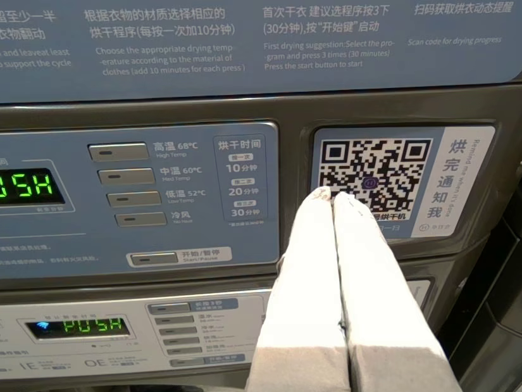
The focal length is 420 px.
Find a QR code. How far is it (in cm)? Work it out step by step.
Location: (375, 171)
Opposite edges: (319, 178), (421, 179)
Size in the image = √((421 − 319)² + (179 − 178)²) = 102 px
True size ≈ 5.9 cm
Distance = focal length × true size ÷ size in the image = 420 × 5.9 ÷ 102 = 24.3 cm
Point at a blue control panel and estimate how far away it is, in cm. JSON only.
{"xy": [78, 196], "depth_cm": 21.6}
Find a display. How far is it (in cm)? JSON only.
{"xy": [8, 185], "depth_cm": 20.7}
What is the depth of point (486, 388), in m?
0.481
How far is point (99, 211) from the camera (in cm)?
22.4
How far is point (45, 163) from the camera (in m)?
0.201
